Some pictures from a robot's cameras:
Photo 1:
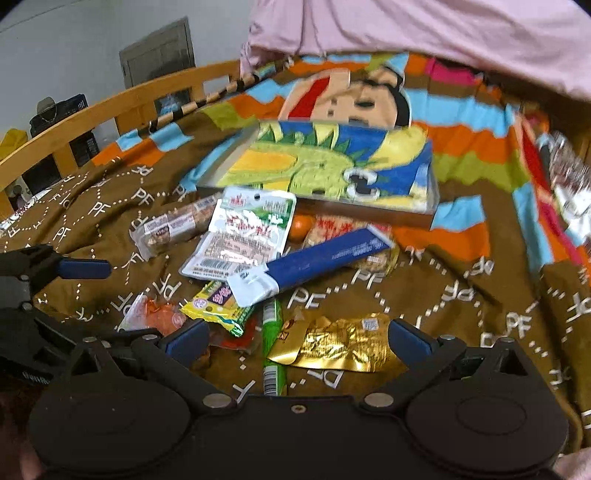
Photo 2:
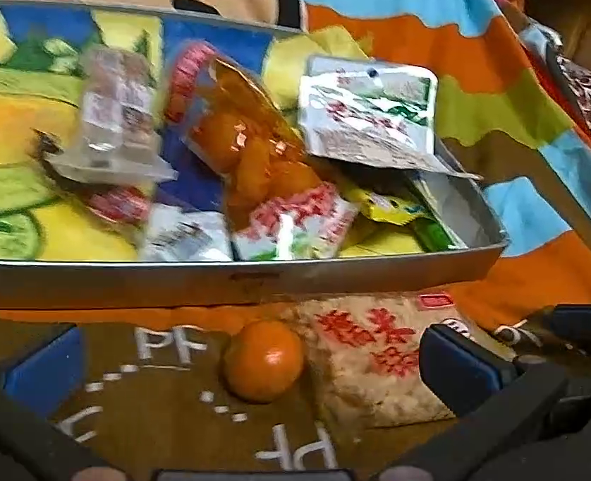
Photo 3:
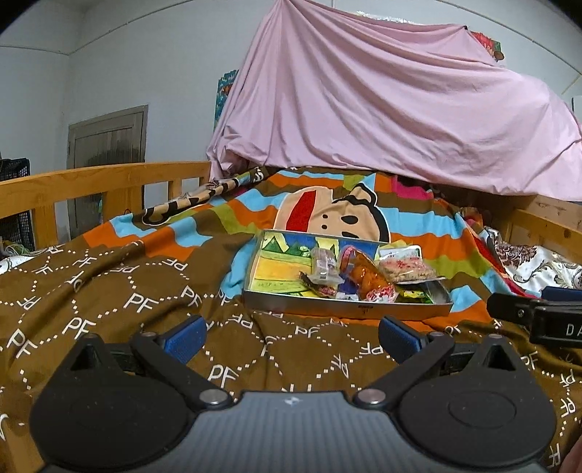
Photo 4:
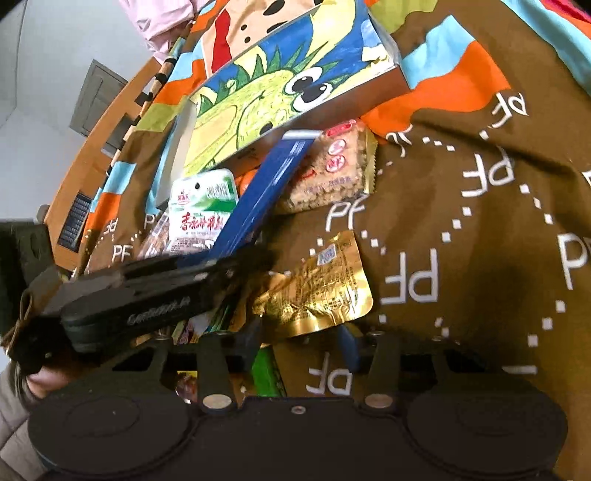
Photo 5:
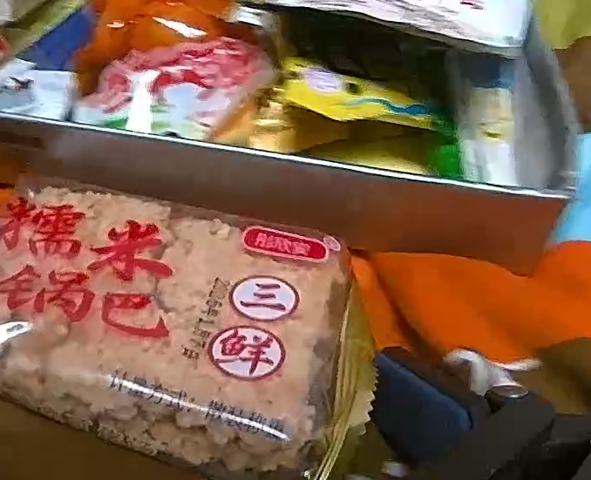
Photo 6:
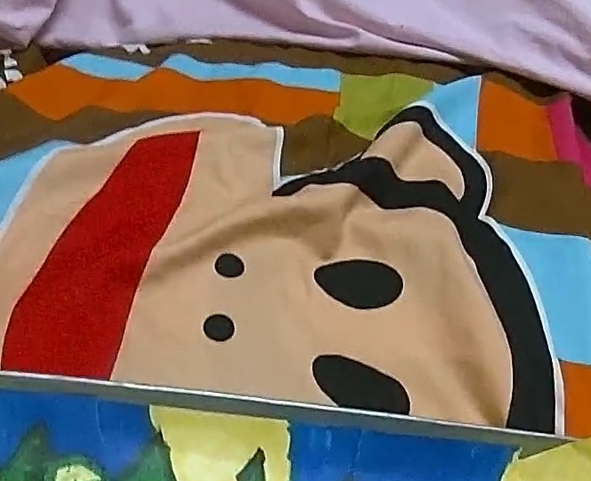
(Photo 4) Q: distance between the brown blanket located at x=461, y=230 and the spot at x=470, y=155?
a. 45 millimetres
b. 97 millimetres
a.
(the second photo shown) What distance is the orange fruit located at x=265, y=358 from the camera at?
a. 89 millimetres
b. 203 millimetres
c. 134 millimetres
b.
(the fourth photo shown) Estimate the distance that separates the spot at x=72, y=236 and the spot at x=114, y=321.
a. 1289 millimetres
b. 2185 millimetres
b.
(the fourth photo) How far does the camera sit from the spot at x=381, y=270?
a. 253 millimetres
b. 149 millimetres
b.
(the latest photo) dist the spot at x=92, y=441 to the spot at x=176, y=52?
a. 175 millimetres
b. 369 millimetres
b.
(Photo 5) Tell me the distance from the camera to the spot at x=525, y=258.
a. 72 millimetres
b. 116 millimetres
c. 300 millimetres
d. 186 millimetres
d.
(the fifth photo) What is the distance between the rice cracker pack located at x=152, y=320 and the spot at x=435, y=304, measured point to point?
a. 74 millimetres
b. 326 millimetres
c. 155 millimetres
a.
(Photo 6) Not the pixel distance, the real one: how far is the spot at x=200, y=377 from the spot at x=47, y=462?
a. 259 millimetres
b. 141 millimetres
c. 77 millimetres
c.
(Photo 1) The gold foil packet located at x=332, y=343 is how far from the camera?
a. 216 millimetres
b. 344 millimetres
a.
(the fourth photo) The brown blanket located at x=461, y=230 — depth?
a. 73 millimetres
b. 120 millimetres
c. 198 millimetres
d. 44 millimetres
b.
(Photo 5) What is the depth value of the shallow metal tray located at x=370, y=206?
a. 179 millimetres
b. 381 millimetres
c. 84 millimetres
a.
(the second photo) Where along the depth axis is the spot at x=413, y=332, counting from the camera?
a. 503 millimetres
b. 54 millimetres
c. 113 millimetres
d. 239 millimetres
d.
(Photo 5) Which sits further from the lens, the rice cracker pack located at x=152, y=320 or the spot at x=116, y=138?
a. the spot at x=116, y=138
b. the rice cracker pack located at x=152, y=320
a.
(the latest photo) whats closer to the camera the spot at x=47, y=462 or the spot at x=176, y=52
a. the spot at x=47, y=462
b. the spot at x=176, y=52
a.
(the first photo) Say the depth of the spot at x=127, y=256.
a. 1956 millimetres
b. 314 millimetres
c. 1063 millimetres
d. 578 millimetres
b.
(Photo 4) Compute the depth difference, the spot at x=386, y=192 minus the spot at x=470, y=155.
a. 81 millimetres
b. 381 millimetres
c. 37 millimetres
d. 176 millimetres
c.
